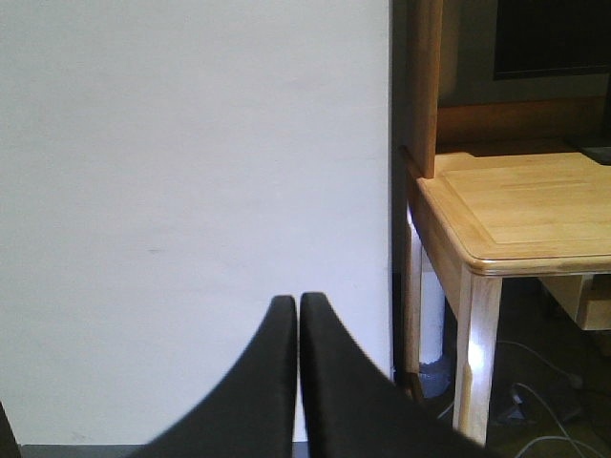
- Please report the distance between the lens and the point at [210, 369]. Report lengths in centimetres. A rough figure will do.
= 102
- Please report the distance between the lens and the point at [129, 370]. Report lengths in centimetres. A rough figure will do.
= 103
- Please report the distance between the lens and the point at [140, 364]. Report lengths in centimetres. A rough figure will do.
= 102
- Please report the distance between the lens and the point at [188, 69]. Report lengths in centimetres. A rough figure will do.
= 78
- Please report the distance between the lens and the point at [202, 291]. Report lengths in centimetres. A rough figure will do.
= 94
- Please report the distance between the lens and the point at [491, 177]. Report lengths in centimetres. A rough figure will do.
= 82
